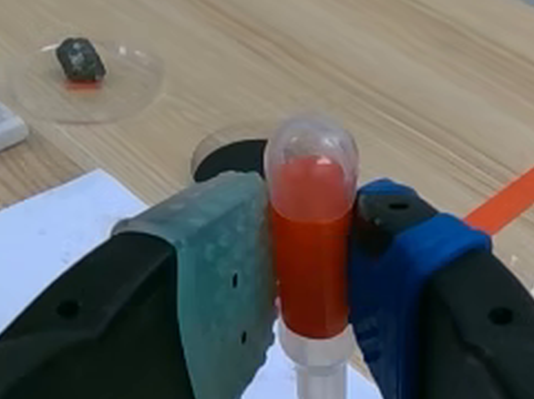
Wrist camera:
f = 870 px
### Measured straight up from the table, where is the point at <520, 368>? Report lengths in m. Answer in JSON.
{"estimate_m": 0.262}

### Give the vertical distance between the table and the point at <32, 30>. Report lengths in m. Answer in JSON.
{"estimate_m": 0.000}

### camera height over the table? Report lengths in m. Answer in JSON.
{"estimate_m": 0.321}

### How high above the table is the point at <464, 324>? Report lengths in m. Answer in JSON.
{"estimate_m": 0.258}

